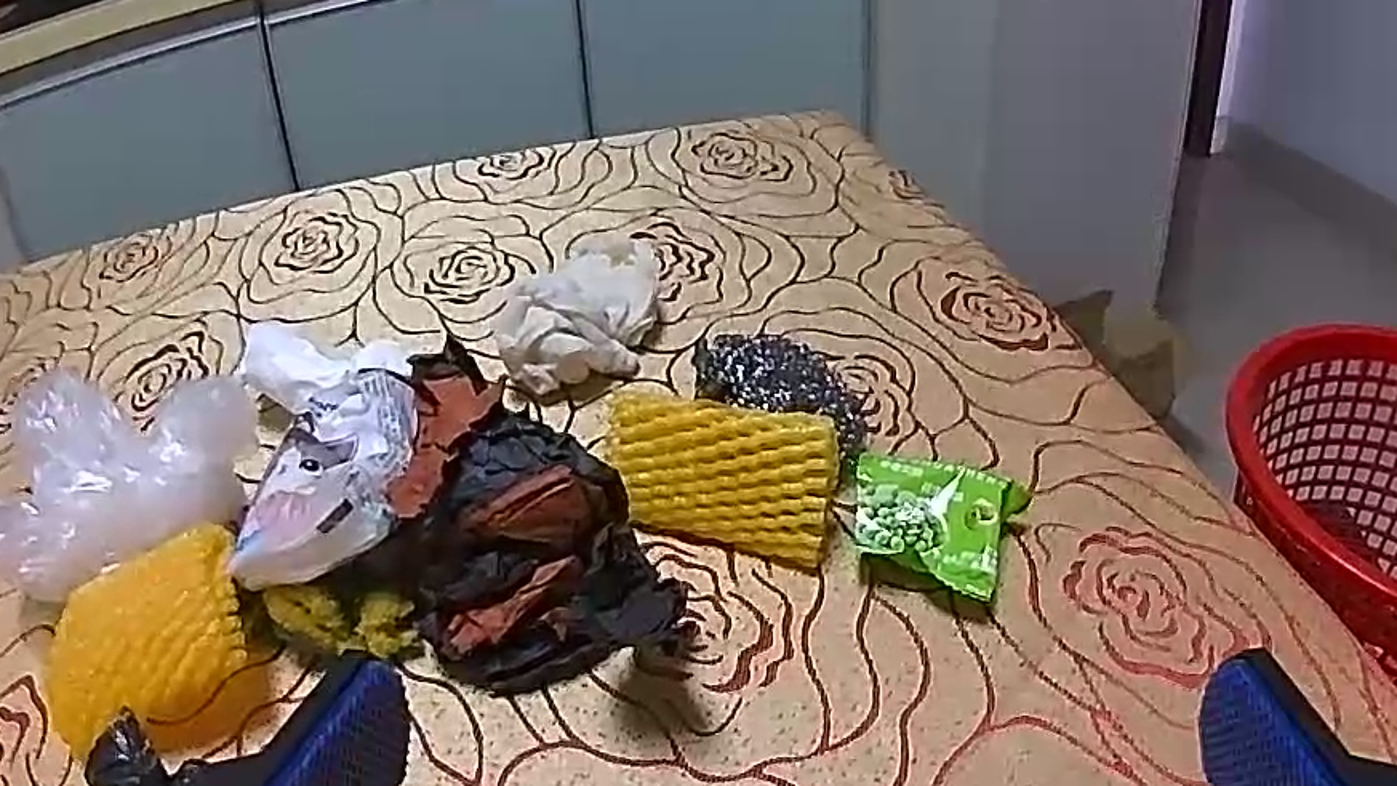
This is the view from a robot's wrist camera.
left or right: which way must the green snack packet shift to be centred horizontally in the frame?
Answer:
left
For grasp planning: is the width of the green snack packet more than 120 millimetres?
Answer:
no
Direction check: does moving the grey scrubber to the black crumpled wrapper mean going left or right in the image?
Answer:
left
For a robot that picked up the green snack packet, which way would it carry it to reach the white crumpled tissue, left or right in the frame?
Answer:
left
